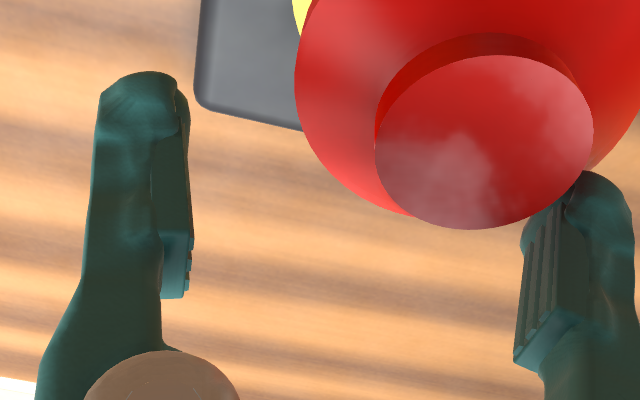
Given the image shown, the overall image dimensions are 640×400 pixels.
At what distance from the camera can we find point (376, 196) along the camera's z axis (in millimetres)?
128

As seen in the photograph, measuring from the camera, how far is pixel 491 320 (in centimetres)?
27.1

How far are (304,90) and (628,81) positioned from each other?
6.0 centimetres

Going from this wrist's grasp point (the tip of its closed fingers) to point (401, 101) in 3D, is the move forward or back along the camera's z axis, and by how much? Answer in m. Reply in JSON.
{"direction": "back", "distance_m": 0.029}

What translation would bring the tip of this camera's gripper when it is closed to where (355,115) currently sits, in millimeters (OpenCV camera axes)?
(-3, -8, -14)

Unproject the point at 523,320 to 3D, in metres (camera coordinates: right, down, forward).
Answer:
(0.036, 0.021, 0.104)

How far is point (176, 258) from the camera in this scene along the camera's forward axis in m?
0.089

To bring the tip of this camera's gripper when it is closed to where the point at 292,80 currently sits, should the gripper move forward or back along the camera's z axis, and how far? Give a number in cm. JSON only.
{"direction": "forward", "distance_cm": 5.7}

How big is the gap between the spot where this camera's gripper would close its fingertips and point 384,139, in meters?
0.024

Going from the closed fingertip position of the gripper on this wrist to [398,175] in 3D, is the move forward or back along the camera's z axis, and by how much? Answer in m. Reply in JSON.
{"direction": "back", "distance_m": 0.019}

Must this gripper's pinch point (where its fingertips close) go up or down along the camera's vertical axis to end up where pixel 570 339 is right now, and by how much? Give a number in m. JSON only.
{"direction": "down", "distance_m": 0.030}

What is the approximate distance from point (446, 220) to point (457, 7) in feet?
0.126

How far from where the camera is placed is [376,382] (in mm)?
311

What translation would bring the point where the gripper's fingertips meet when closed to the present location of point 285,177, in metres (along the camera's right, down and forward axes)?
(-0.023, -0.001, 0.102)

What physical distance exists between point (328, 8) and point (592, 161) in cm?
6.2

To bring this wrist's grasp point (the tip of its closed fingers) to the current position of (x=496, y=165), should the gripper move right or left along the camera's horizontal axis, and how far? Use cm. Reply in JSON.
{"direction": "right", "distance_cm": 2.1}

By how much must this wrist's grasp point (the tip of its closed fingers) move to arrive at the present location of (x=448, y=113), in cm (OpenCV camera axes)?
(1.1, -0.6, -2.8)

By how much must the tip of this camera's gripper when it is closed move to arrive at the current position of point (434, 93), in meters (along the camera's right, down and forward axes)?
(0.008, -0.009, -0.030)

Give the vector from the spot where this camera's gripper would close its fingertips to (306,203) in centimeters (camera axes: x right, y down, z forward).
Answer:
(-1.5, 0.9, 11.0)

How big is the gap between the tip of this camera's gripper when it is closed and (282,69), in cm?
6.7
